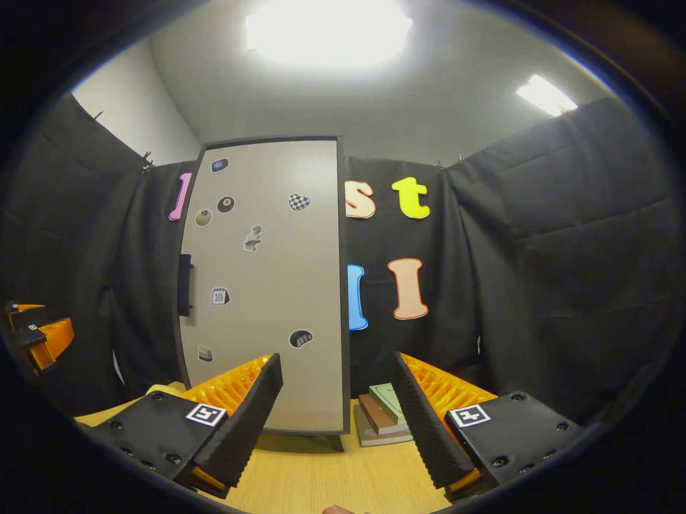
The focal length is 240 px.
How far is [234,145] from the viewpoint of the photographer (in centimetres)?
49.0

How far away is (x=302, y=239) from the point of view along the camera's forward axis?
449mm

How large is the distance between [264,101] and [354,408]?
259.1cm

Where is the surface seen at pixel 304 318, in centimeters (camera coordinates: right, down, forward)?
(-7.3, 13.4, 41.7)

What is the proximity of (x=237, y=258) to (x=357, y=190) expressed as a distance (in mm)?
861

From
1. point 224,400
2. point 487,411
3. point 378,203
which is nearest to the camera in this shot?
point 487,411

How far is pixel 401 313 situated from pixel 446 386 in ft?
3.152

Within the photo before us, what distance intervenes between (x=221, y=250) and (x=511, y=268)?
0.885 meters

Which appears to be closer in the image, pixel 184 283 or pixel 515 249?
pixel 184 283

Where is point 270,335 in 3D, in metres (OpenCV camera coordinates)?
(-0.140, 0.172, 0.404)

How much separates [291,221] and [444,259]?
28.83 inches

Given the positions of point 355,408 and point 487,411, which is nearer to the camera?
point 487,411

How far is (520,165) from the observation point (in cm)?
61.5

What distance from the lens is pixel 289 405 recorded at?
37.2cm

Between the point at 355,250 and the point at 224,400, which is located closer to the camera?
the point at 224,400

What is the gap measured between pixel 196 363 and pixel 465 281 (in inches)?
38.06

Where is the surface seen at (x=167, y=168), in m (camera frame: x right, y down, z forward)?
(-1.070, -0.626, 0.999)

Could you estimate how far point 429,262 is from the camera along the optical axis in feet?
3.396

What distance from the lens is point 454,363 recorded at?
2.583 ft

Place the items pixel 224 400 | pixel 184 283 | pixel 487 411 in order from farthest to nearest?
pixel 184 283
pixel 224 400
pixel 487 411

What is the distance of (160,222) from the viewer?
90.4 cm

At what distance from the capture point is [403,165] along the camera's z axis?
1175 millimetres

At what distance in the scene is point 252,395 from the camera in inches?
3.60
